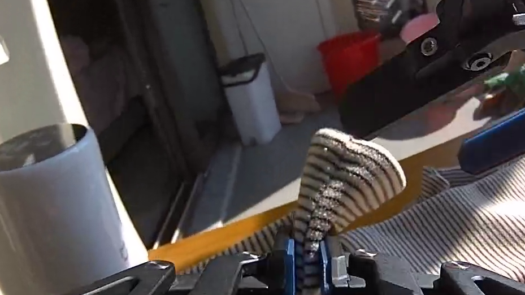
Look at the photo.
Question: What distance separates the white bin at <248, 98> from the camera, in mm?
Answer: 1981

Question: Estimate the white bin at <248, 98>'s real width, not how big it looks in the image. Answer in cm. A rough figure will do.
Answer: 23

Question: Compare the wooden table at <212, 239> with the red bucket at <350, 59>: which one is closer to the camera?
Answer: wooden table

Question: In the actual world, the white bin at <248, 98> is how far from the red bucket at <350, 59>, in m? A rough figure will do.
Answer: 0.59

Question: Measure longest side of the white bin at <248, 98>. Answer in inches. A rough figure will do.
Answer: 17

